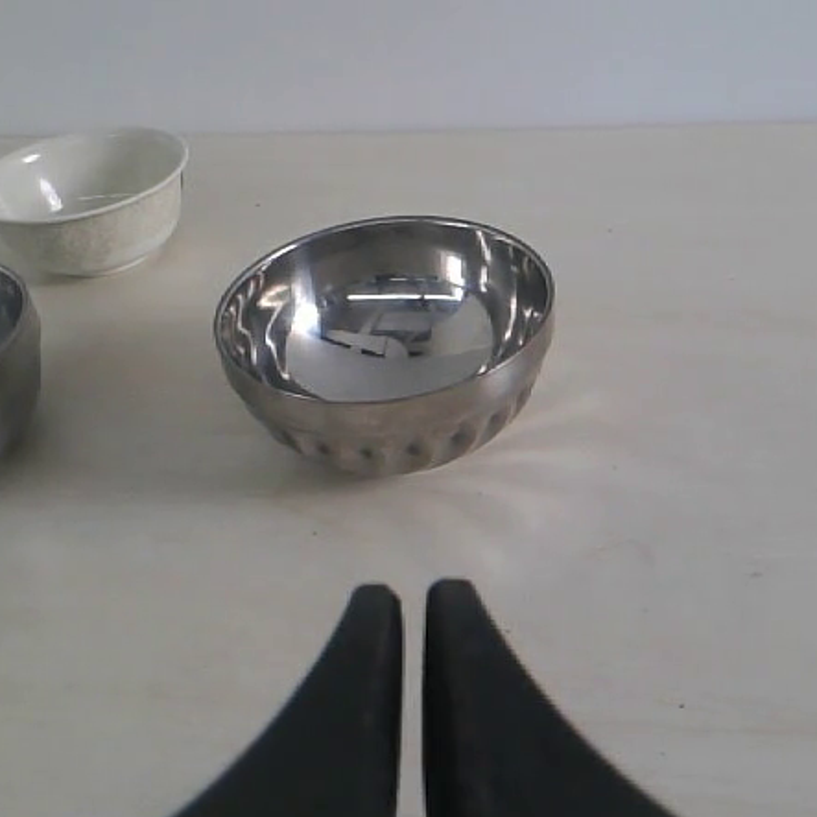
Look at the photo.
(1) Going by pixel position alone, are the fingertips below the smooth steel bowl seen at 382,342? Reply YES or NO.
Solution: YES.
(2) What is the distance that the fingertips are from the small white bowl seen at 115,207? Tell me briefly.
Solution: roughly 0.426 m
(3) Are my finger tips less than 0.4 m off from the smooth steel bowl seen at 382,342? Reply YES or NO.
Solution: YES.
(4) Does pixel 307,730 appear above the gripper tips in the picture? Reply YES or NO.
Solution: NO.
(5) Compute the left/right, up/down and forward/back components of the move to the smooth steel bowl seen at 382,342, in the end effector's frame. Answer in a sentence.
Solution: It's 0.010 m to the left, 0.037 m down and 0.266 m forward.
